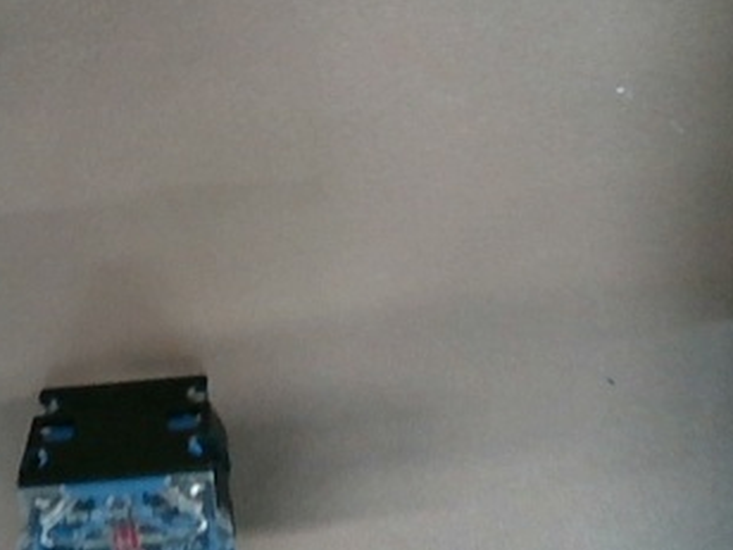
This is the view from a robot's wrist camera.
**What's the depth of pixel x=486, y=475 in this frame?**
Looks like 20.0 cm.

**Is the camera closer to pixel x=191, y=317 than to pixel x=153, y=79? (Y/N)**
N.

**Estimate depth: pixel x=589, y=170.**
16.9 cm, roughly.

